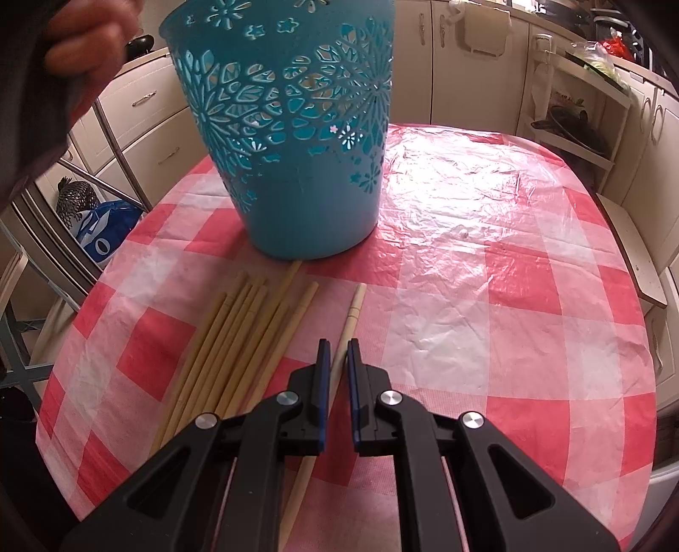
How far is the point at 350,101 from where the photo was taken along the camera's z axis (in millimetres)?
93

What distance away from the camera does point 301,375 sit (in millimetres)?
95

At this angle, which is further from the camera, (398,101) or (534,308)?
(398,101)

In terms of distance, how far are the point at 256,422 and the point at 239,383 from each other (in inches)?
2.57

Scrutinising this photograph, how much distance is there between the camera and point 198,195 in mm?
238

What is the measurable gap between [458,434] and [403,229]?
143 millimetres

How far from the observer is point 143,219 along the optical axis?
22.9cm

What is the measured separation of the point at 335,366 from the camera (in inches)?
4.95

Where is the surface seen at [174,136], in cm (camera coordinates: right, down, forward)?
(-80.2, -71.8, 92.3)

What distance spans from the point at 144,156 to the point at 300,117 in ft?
4.005

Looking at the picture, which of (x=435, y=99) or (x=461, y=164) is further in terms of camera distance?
(x=435, y=99)

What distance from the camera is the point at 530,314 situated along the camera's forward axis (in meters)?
0.128

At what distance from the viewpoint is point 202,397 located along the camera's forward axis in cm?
11.9

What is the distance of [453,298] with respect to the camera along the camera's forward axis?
0.143 m

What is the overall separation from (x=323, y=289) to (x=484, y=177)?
0.191 m

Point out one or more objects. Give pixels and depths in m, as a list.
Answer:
- single grooved chopstick [349, 319]: 0.143 m
- red-and-white checked plastic-covered worktop [509, 297]: 0.137 m

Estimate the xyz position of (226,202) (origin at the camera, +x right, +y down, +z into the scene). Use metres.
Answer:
(-0.108, -0.078, 0.224)

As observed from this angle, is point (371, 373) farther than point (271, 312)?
No
